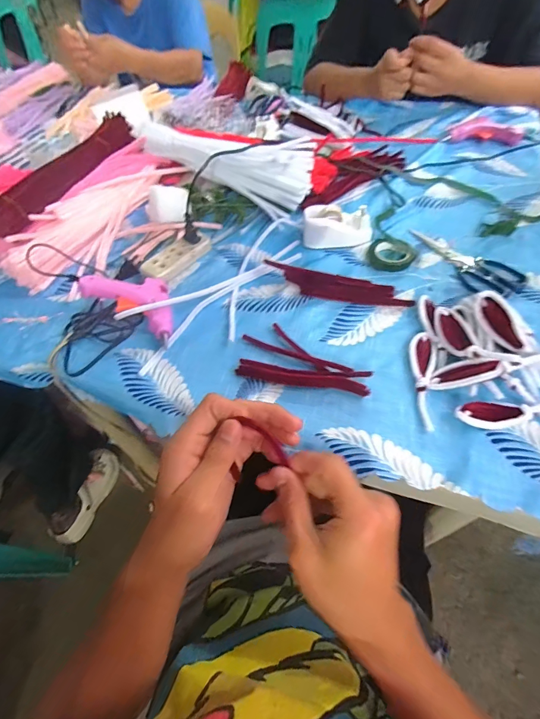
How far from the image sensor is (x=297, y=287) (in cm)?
50.3

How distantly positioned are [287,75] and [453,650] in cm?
215.9

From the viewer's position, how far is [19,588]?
0.742m

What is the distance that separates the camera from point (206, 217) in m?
0.609

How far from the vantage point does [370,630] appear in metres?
0.237

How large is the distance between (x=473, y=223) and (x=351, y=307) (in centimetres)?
26.5

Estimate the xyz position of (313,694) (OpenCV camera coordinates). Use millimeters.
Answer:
(37, 282, 305)

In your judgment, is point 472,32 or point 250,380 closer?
point 250,380

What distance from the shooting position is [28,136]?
88.4 centimetres

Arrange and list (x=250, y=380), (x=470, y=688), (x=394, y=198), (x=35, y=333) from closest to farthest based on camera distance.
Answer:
(x=250, y=380) < (x=35, y=333) < (x=394, y=198) < (x=470, y=688)

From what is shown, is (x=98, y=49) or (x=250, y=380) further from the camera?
(x=98, y=49)

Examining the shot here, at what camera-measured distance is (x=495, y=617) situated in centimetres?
86.3

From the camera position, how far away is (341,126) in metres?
0.748

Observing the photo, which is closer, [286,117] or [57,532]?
[286,117]

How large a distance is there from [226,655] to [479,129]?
36.86 inches

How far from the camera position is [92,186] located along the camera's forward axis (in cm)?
57.1

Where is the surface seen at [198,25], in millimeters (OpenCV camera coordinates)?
(-217, -1011, 1099)

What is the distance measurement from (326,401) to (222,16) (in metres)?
1.569

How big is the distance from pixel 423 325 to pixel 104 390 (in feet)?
1.277

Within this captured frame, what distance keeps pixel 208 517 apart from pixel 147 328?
0.912ft

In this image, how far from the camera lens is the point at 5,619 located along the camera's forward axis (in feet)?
2.389

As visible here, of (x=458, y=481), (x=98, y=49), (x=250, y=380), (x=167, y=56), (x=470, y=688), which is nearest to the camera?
(x=458, y=481)

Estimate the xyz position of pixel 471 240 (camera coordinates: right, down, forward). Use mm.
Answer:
(302, -178, 543)
